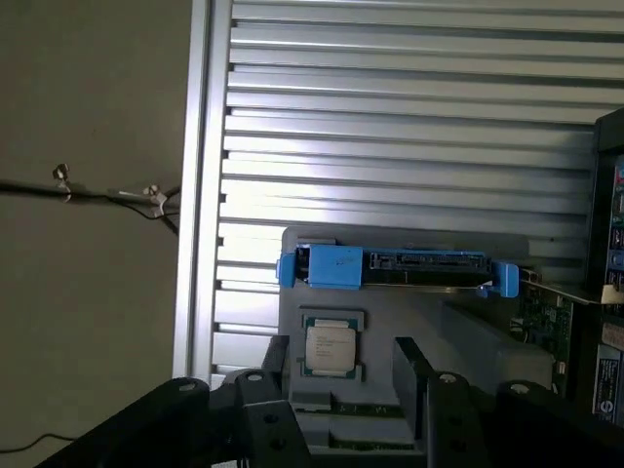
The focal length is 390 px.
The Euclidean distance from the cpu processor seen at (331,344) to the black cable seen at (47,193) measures 16 in.
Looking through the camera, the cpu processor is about 13 in away.
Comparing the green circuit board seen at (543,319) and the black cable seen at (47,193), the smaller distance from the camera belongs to the green circuit board.
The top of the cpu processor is 1 in above the work surface.
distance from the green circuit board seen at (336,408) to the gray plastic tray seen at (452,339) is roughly 5 in
